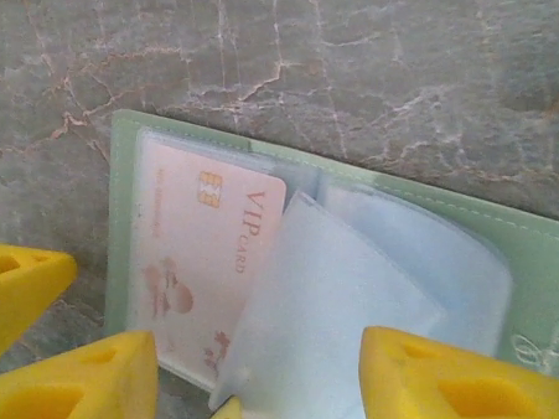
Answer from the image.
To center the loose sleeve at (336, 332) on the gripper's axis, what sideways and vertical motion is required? 2.5 cm to the right / 4.0 cm down
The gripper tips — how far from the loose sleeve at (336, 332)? 6.5 cm
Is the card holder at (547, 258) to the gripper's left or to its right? right
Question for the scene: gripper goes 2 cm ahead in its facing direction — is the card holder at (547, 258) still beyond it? yes
